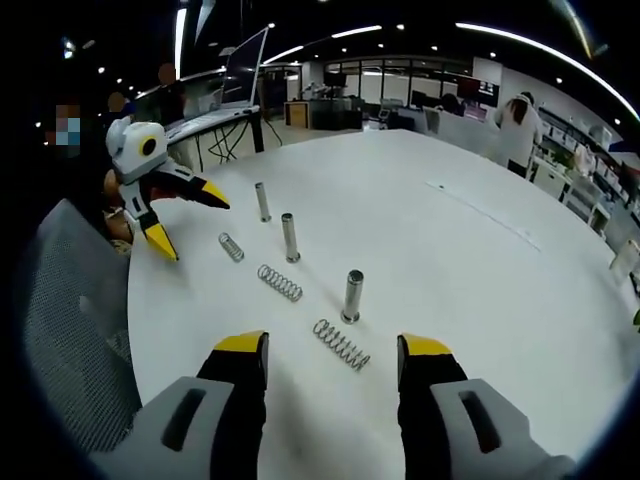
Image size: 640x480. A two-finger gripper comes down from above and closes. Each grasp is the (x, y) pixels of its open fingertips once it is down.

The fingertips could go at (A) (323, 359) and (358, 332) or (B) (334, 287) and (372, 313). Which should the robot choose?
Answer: B

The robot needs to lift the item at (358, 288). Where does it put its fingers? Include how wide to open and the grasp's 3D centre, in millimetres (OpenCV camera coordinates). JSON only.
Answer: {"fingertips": [[337, 311], [363, 287]], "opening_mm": 33, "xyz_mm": [19, 44, 168]}

